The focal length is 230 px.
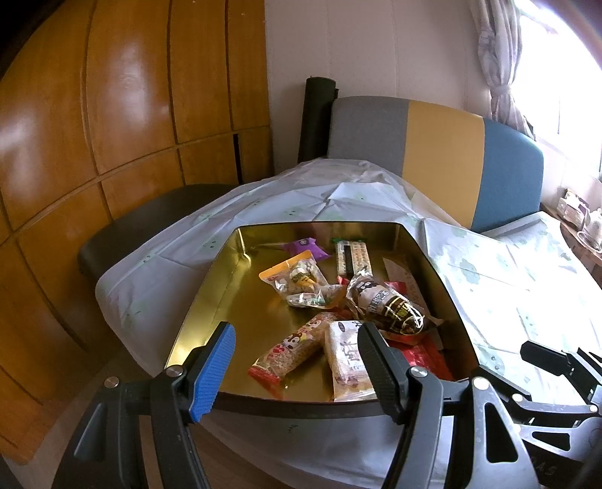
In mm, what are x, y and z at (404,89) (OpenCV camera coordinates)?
(588, -931, 882)

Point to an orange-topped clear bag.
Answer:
[297,278]

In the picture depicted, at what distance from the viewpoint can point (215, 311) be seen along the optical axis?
28.0cm

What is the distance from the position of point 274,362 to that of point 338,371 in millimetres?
61

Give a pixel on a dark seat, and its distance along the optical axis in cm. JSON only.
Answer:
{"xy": [143, 222], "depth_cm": 59.5}

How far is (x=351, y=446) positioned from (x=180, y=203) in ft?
2.537

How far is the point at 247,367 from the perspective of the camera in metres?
0.218

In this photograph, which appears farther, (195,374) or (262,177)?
(262,177)

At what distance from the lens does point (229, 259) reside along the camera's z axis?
0.336m

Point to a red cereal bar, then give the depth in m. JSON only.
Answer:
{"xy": [294, 350], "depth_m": 0.203}

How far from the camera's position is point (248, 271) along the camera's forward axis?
0.351 metres

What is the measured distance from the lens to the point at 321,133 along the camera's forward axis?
3.485 feet

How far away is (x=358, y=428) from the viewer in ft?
0.520

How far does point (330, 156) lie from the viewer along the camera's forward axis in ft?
3.436

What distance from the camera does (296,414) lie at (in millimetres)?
156

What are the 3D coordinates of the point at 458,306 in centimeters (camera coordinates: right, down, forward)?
(22.7, 6.2, 26.1)

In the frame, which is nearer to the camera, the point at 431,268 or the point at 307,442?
the point at 307,442

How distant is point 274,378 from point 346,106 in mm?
1159

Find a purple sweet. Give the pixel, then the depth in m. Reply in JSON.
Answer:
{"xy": [307, 246], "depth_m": 0.326}

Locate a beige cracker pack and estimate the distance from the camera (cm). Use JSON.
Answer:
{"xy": [348, 361], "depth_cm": 17.3}

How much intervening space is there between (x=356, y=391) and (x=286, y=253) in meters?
0.258

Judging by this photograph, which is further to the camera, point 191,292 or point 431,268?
point 191,292

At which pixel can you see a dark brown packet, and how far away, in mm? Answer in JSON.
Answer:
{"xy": [391, 307], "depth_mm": 213}
